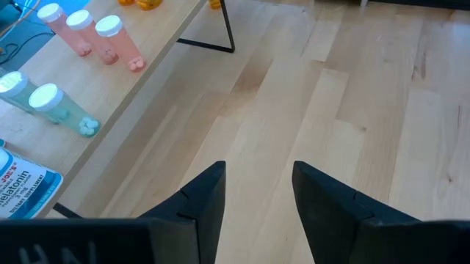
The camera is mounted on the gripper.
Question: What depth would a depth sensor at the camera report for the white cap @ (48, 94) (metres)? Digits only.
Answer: 0.208

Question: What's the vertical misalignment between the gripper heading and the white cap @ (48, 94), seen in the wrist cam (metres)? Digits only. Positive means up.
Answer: 0.017

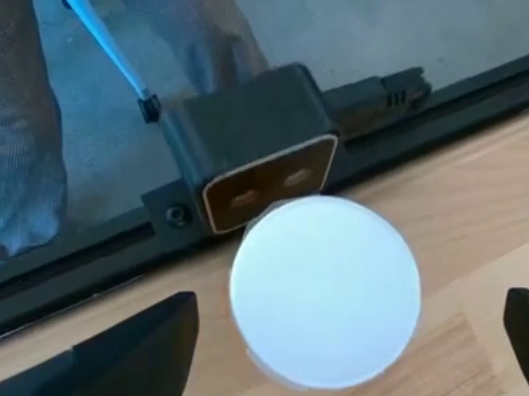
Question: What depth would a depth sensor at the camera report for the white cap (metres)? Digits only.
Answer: 0.105

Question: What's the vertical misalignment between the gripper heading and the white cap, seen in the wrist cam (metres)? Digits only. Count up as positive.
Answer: 0.010

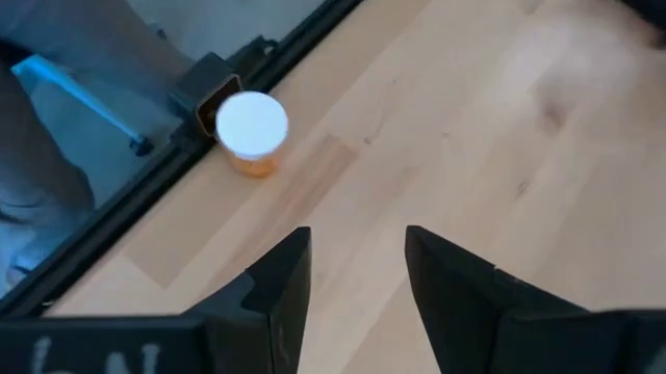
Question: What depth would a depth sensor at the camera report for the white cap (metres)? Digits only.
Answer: 0.225

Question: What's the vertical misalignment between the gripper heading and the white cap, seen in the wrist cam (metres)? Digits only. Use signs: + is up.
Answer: 0.018

